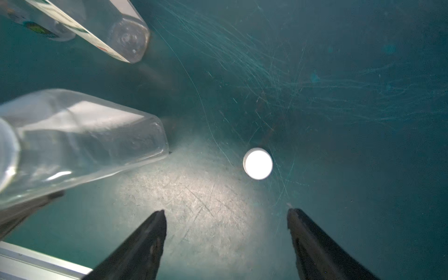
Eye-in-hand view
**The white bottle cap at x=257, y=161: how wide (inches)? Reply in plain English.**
It's about 1.6in across.

